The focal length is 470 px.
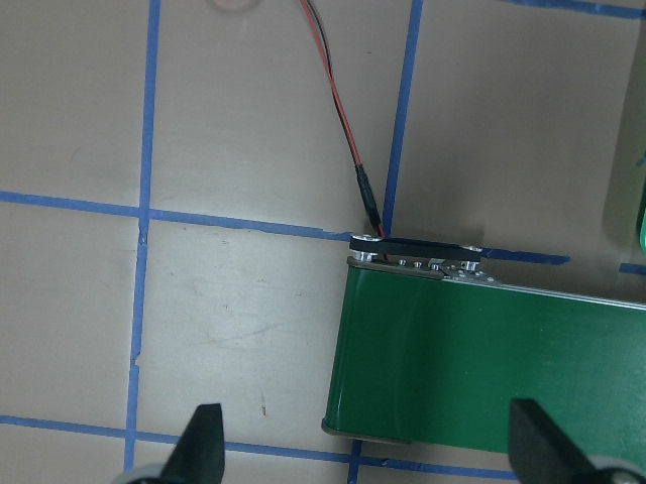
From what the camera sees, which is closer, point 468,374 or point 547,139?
point 468,374

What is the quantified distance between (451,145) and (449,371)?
0.691 ft

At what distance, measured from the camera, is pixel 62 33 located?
43.7 centimetres

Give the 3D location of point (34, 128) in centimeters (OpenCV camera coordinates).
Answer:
(-28.0, -11.1, 45.0)

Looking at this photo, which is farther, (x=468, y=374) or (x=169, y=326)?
(x=169, y=326)

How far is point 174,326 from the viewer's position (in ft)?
1.570

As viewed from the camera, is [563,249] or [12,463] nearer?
[563,249]

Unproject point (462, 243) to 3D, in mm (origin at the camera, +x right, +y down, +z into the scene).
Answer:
(136, 0, 464)

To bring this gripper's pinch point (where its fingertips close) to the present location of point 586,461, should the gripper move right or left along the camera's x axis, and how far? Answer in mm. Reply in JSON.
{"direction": "right", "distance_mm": 50}

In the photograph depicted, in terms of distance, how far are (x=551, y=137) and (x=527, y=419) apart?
15.23 inches

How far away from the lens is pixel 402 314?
40.2 cm

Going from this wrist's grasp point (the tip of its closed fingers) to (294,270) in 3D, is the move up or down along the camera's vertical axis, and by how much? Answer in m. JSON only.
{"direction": "up", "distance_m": 0.031}

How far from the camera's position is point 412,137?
0.449m

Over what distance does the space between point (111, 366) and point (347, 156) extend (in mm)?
324

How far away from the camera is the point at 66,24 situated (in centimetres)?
43.5

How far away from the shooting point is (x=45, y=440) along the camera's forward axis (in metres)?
0.498

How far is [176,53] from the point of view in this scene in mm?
439

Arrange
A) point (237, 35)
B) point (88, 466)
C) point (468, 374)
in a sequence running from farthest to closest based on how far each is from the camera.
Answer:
point (88, 466) → point (237, 35) → point (468, 374)

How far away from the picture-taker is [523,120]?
446 millimetres

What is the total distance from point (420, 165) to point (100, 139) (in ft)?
1.016

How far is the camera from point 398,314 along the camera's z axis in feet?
1.318

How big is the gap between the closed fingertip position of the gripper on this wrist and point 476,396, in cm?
29.0

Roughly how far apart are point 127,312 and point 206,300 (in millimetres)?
81

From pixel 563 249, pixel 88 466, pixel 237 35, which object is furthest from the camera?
pixel 88 466

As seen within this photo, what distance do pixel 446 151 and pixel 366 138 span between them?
0.255 feet

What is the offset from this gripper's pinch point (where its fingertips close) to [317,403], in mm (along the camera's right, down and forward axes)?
(-21, 110, 330)

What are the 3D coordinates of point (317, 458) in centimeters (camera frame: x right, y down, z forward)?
(-0.9, 22.9, 49.9)
